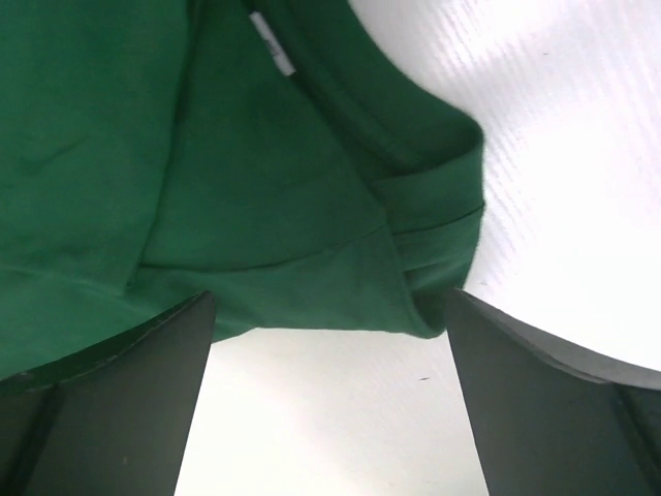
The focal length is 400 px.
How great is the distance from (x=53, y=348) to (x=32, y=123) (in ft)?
0.523

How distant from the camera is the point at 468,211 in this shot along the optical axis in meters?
0.166

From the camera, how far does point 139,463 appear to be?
9.2 centimetres

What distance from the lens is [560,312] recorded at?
19.9cm

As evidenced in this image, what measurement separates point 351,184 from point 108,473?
13.0cm

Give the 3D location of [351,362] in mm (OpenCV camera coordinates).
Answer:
(12, 64, 238)

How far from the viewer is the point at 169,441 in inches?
4.25

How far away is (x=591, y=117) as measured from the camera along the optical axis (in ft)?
0.494

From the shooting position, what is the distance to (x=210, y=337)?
0.142 m

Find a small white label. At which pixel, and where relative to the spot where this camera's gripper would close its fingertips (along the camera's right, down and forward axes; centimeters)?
(271,47), offset (-2.1, -9.5, 0.0)

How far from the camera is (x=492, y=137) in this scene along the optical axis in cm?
16.0

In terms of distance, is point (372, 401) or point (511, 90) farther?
point (372, 401)

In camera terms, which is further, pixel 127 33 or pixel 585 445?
pixel 127 33

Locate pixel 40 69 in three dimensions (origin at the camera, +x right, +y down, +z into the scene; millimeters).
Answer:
(-124, -79, 171)

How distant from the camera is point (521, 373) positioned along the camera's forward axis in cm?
8.9

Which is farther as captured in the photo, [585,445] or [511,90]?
[511,90]

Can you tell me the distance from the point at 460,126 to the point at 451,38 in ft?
0.101

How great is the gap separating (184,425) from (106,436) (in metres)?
0.042
